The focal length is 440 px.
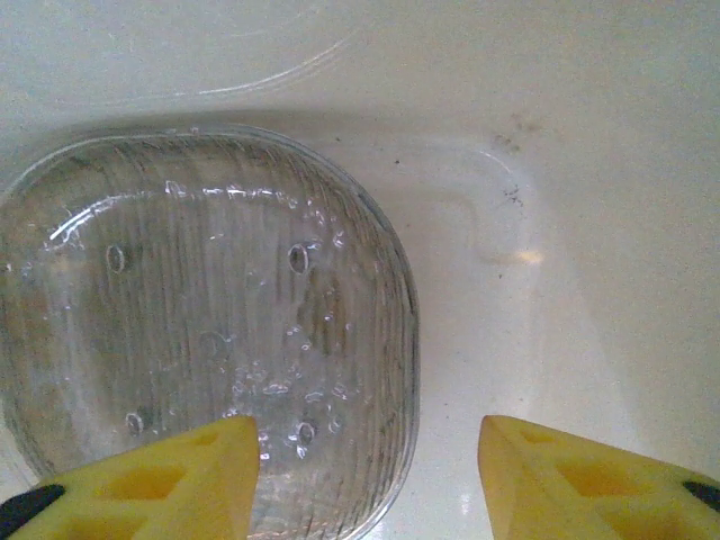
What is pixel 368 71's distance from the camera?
0.484 feet

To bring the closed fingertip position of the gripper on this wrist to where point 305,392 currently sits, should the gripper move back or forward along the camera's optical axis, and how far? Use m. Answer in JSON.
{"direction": "forward", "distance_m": 0.064}

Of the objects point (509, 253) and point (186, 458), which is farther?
point (509, 253)

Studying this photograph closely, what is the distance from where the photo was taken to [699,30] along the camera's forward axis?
0.14 m

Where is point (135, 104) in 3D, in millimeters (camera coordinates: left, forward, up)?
(81, 157, 61)

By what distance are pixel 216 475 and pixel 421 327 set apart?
0.335 feet

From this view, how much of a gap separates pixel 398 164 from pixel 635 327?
101mm

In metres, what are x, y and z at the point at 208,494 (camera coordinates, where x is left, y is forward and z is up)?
(0.023, 0.067, -0.034)

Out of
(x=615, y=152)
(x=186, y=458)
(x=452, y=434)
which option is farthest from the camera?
(x=452, y=434)

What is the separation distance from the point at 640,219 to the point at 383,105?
9.5 centimetres

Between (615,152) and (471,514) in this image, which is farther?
(471,514)

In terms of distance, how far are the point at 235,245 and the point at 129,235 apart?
3.8cm

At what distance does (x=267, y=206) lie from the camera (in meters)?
0.14

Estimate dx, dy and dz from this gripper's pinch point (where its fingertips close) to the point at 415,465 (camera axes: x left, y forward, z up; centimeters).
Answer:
(-2.0, 7.7, -3.9)

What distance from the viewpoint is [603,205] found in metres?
0.15

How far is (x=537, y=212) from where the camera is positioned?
150 mm

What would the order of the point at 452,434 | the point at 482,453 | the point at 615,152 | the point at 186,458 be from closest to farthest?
the point at 186,458 < the point at 482,453 < the point at 615,152 < the point at 452,434

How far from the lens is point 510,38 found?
142mm

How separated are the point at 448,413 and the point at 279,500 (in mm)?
72

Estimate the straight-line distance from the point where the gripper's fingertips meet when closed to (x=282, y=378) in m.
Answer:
0.07

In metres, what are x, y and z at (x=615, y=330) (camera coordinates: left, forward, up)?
(-0.090, 0.155, -0.020)

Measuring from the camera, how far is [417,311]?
0.16 m

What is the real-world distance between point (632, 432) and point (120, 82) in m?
0.23

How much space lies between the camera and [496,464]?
82mm

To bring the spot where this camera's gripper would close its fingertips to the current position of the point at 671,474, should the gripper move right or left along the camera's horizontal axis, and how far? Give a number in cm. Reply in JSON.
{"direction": "right", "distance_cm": 4.5}

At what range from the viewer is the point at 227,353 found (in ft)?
0.52

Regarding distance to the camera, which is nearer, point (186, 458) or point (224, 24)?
point (186, 458)
